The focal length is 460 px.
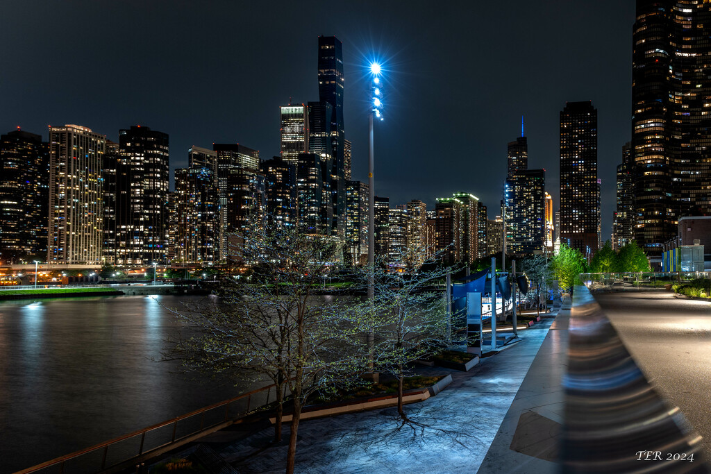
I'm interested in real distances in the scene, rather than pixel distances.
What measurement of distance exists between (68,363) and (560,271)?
5641 cm

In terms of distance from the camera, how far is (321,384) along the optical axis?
1166 centimetres

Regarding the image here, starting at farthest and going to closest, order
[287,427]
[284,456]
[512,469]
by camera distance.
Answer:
[287,427]
[284,456]
[512,469]

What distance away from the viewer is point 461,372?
61.1 ft

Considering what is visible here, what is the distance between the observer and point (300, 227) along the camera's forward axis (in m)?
13.6

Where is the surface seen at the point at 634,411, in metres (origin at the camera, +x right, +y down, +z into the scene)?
(7.31, 4.59, 12.05)

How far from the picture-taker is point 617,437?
1062cm

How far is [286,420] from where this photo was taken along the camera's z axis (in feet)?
44.1

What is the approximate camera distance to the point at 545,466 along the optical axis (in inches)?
366

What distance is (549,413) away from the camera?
41.1ft

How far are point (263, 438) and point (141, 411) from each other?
13.5 metres

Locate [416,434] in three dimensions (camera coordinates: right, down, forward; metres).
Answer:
(1.55, 5.03, 11.72)

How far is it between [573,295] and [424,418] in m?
61.0

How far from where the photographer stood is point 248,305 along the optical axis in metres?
12.1

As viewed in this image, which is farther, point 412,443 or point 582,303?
point 582,303

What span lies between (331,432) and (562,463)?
5668 mm

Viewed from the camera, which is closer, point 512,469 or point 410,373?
point 512,469

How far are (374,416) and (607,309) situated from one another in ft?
108

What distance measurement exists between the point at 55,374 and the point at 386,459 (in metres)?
30.1

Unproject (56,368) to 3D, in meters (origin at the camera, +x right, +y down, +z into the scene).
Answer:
(-21.66, 9.51, 33.31)

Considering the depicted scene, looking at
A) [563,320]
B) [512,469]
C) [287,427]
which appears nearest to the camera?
[512,469]

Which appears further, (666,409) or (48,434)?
(48,434)

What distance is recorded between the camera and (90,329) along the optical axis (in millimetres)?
55219
